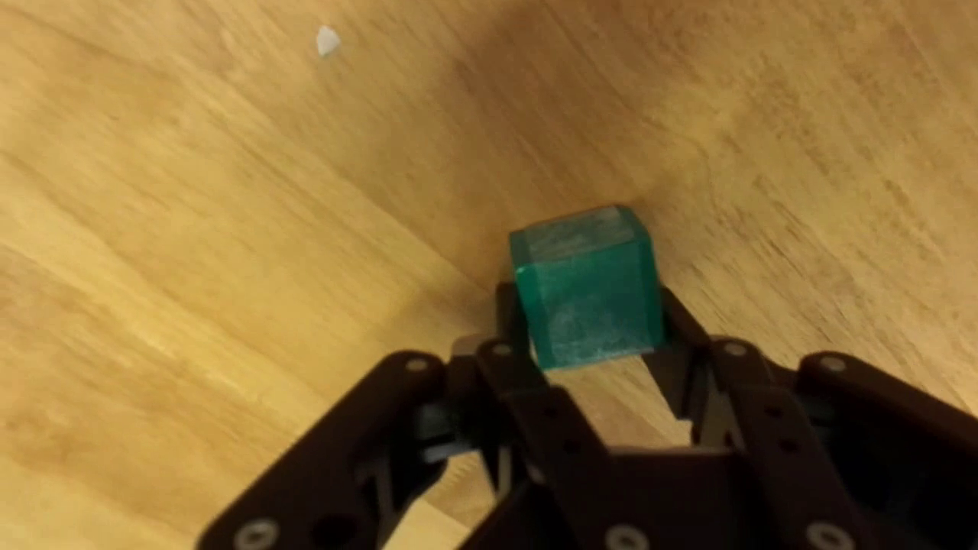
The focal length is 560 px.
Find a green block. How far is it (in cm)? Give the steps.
Location: (595, 298)
Edges: (574, 215), (603, 361)
Apparent size = √((603 - 574)² + (361 - 215)²) = 149 px
True size ≈ 4.1 cm
Distance from the camera = focal length · true size / apparent size = 560 · 4.1 / 149 = 15.4 cm
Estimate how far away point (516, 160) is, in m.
0.154
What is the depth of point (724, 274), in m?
0.170
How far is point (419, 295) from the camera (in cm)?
17.2
